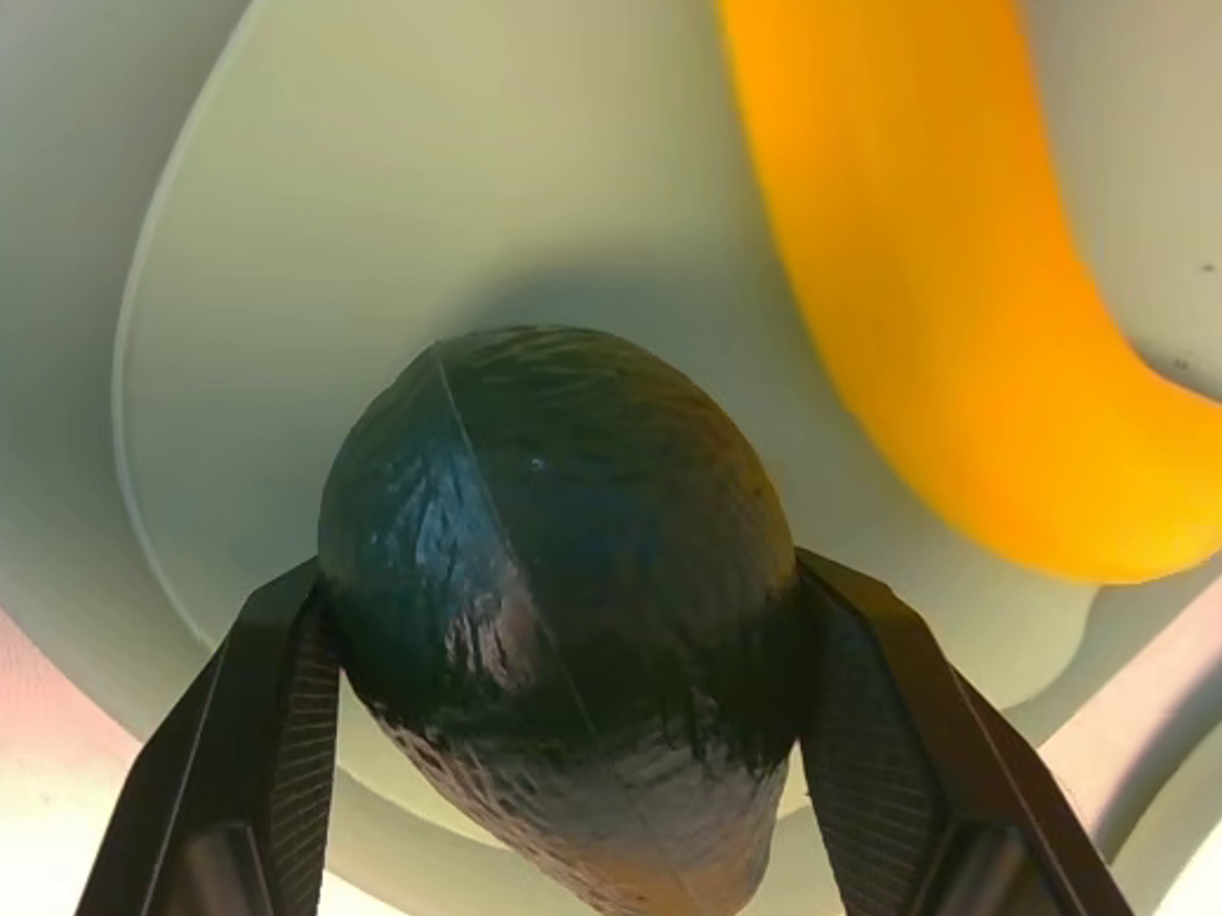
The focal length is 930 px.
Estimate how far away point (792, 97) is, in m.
0.126
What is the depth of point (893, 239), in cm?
12.9
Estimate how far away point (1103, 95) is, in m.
0.153
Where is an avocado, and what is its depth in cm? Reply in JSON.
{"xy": [556, 549], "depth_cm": 9.9}
